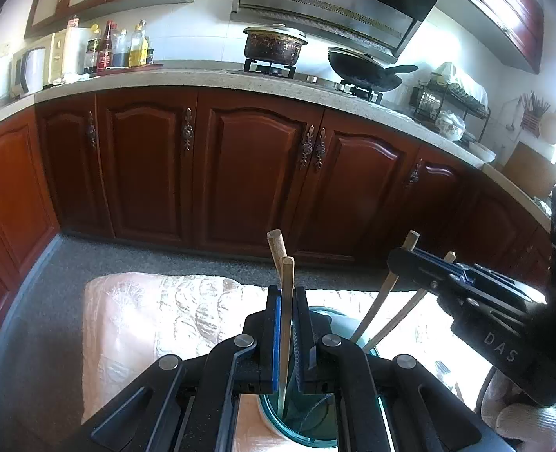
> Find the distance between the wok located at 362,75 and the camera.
Approx. 77.8cm.
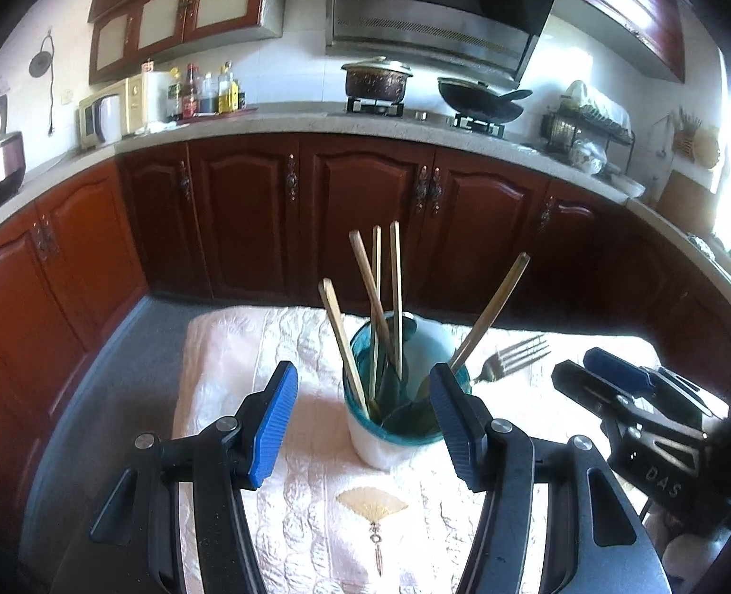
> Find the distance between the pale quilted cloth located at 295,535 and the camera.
Approx. 21.2cm.
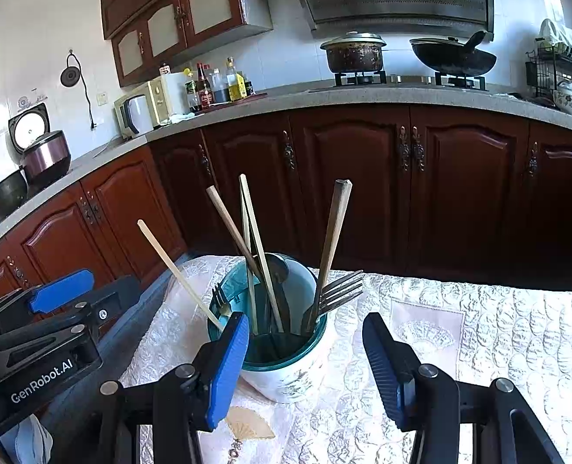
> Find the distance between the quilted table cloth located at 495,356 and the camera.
Approx. 23.5cm.
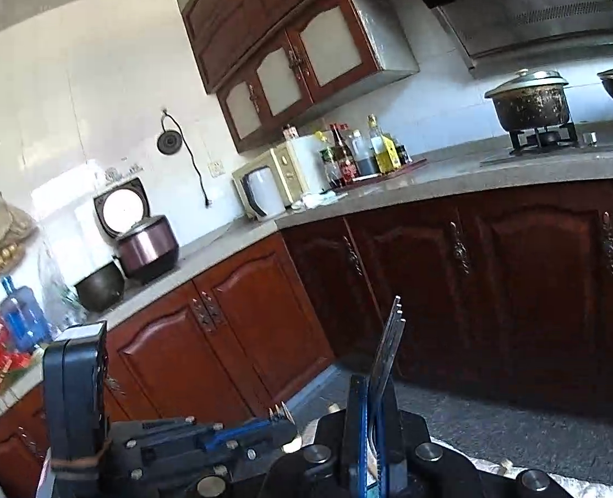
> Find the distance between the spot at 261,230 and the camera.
Approx. 138.2cm.
